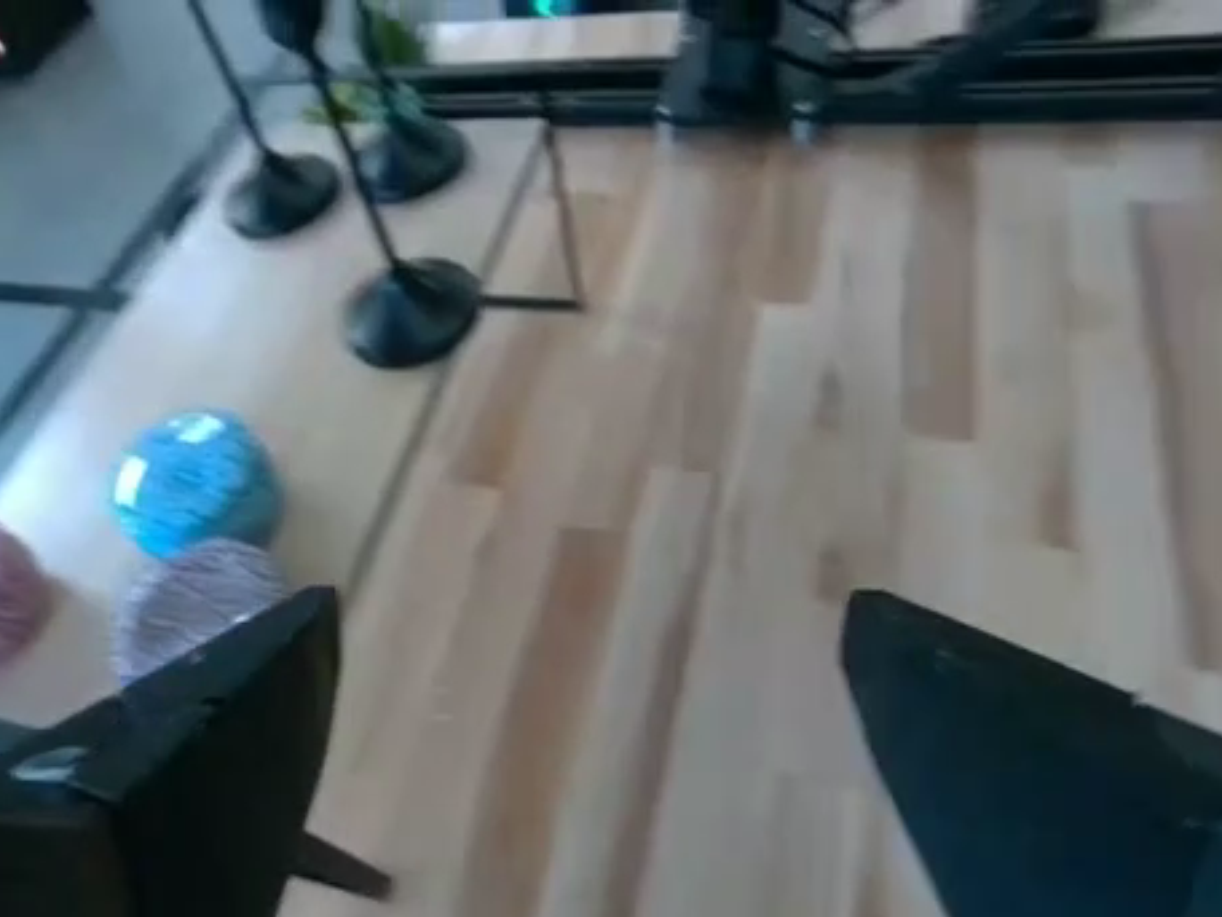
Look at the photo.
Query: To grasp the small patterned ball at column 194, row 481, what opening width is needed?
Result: 6.0 cm
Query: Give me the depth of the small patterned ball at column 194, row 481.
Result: 33.0 cm
